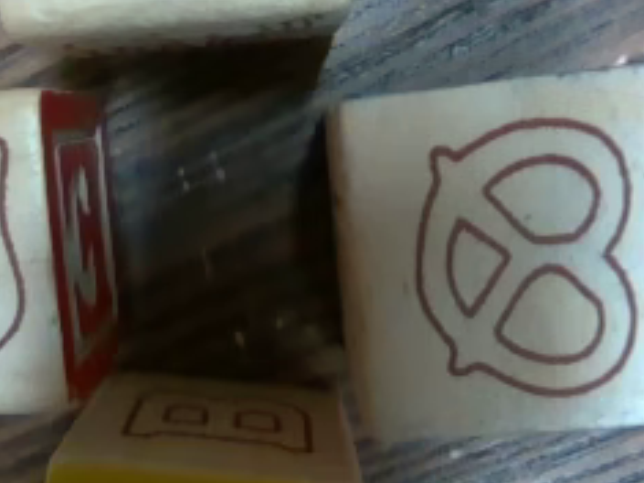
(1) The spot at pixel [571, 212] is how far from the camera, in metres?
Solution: 0.08
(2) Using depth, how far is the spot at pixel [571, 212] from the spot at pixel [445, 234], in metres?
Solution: 0.01
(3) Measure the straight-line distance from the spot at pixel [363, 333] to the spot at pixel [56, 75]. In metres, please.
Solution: 0.05
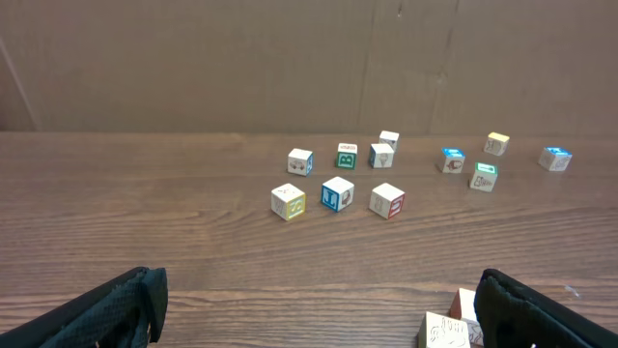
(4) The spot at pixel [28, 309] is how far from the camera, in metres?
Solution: 0.26
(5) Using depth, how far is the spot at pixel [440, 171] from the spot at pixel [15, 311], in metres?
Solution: 0.54
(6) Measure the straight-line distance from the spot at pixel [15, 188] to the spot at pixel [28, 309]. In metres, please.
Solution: 0.24
